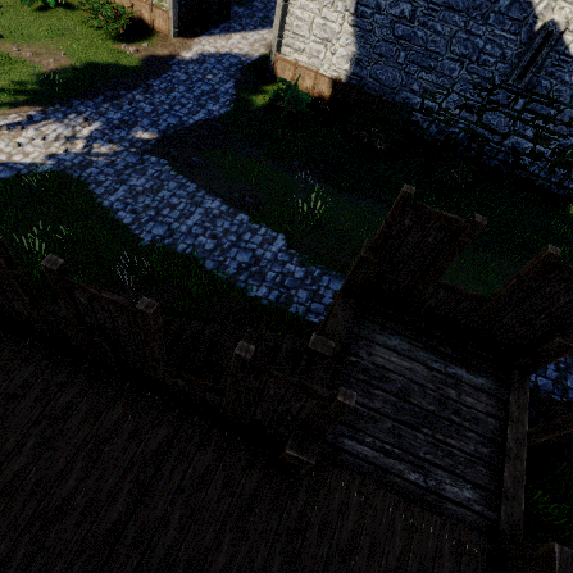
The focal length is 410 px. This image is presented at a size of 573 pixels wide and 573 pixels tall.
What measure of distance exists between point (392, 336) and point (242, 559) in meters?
3.82

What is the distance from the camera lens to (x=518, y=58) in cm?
1549

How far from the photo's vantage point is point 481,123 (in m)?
17.6

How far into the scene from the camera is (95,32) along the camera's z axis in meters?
18.7

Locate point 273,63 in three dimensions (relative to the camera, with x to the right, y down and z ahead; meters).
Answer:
(-0.59, -9.92, 18.76)

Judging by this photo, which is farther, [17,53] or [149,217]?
[17,53]

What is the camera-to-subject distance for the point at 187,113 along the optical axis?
1679cm

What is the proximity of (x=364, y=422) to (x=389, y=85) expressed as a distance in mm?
16321

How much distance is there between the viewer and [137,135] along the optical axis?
612 inches

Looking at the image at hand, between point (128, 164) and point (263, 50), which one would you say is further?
point (263, 50)

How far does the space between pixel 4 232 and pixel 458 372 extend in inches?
486

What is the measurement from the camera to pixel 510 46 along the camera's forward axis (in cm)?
1532

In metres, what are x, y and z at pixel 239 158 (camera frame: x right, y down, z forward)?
(-1.78, -4.72, 15.45)

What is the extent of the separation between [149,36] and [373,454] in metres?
21.0

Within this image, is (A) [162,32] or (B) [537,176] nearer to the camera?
(B) [537,176]

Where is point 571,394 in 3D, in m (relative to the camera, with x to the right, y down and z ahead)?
(6.55, 2.51, 9.43)

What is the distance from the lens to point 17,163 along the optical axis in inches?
539

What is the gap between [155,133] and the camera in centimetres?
1576

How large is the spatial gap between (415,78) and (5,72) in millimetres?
16233

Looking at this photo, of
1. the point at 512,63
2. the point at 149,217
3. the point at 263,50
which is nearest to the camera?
the point at 149,217

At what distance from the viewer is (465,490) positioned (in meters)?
5.48

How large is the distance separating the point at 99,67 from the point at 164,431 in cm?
1761

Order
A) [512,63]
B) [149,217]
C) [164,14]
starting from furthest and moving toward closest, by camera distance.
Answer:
1. [164,14]
2. [512,63]
3. [149,217]
